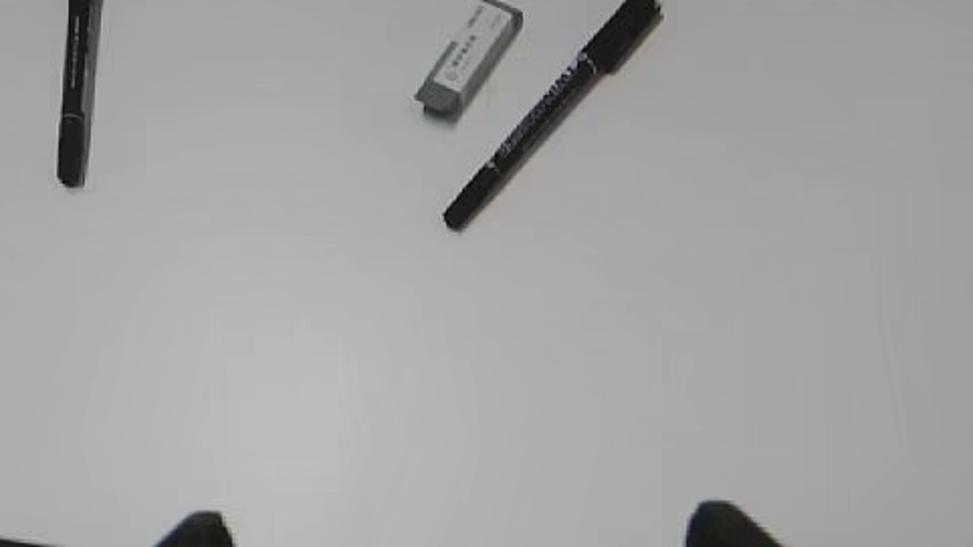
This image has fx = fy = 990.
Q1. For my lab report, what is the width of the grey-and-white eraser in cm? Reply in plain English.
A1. The span of the grey-and-white eraser from edge to edge is 1.9 cm.

